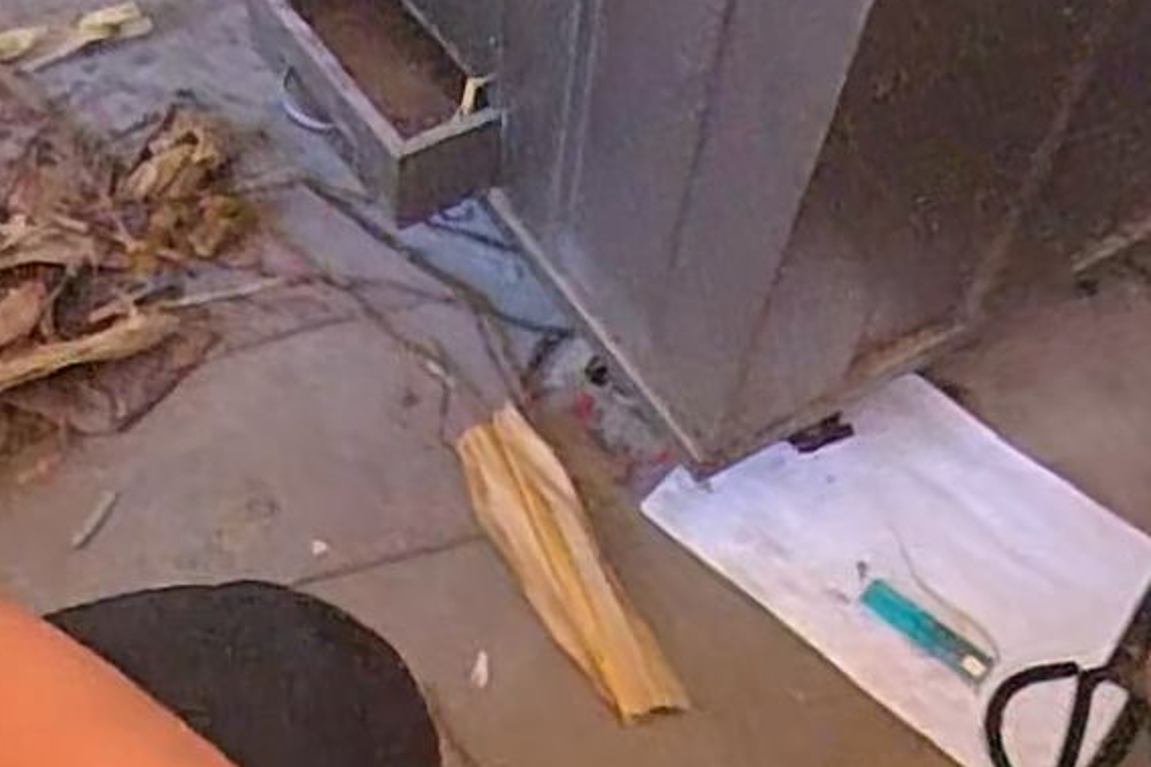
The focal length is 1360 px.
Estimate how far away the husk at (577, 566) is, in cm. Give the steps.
Endpoints: (480, 419), (652, 717)
True size ≈ 20.4 cm
Apparent size = √((652 − 480)² + (717 − 419)²) = 344 px
Depth = focal length × true size / apparent size = 1360 × 20.4 / 344 = 80.7 cm
